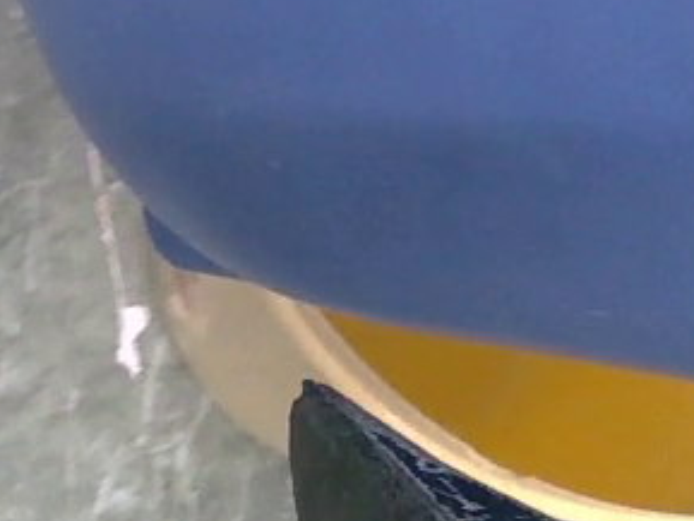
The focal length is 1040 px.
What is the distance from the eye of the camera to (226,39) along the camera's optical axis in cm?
14.3

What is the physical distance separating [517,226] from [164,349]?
1.195 feet

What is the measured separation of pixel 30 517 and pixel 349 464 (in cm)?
36.2

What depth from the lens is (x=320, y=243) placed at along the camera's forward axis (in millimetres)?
158

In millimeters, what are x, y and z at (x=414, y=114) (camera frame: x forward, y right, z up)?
(135, 8, 18)

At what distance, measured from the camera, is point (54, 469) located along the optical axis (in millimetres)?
448

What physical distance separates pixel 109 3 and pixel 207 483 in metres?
0.36

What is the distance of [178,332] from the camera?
48.9 cm

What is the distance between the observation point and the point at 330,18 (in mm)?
134

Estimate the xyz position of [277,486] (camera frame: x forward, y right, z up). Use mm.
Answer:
(502, -34, -108)

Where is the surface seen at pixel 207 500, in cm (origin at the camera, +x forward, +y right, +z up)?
(48.3, -6.5, -11.2)

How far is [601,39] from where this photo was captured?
11.9 centimetres

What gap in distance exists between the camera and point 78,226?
1.551 ft

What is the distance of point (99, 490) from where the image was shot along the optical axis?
457mm

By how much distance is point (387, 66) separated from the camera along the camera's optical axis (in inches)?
5.24
